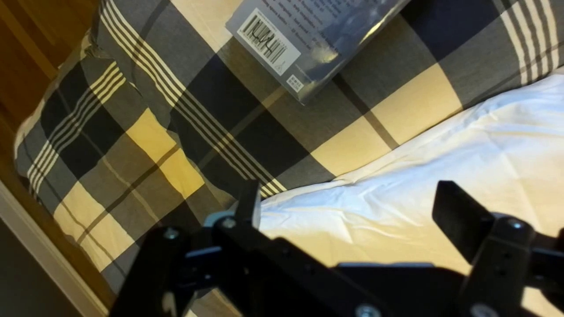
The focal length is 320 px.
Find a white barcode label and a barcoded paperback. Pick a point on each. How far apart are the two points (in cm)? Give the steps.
White barcode label: at (259, 32), depth ≈ 29.8 cm
Barcoded paperback: at (302, 35), depth ≈ 29.3 cm
Offset across the image ≈ 4.0 cm
Depth offset = 29.8 - 29.3 = 0.5 cm
Distance = √(offset across the image² + depth offset²) = √(4.0² + 0.5²) = 4.0 cm
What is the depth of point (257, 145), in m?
0.386
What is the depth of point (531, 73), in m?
0.312
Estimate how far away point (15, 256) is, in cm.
156.6
